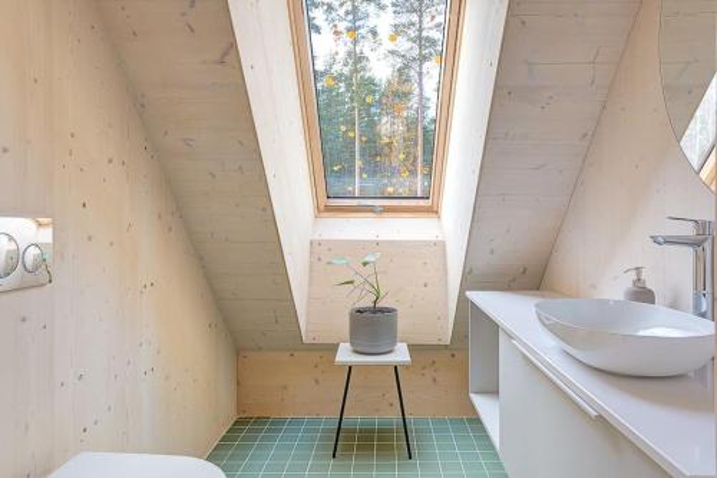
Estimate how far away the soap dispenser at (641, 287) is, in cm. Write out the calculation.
Endpoints: (639, 266), (639, 302)
Real size ≈ 10.0 cm
Apparent size = 302 - 266 = 36 px
Focal length ≈ 500 px
Depth = focal length · real size / apparent size = 500 · 10.0 / 36 = 138.9 cm
